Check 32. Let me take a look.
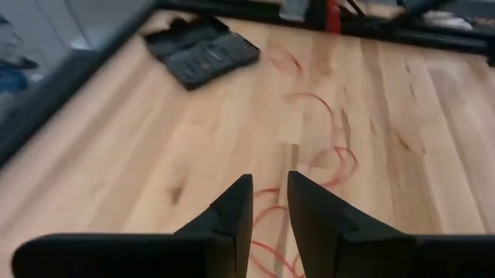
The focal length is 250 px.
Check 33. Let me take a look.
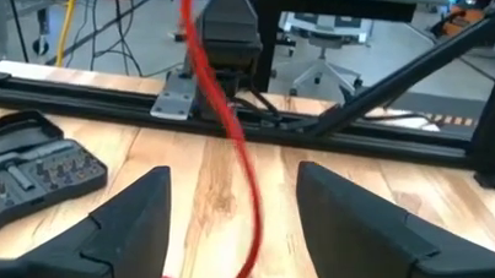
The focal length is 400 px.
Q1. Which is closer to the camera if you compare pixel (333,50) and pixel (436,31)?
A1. The nearer one is pixel (333,50).

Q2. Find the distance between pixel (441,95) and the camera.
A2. 123.5 inches.

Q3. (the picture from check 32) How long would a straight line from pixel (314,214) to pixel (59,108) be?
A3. My estimate is 17.3 inches.

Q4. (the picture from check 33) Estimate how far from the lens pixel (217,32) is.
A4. 18.9 inches, roughly.

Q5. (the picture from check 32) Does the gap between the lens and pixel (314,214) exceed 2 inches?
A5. yes

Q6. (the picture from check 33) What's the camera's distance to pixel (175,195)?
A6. 16.5 inches from the camera.

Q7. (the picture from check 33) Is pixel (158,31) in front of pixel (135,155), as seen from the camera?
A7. no

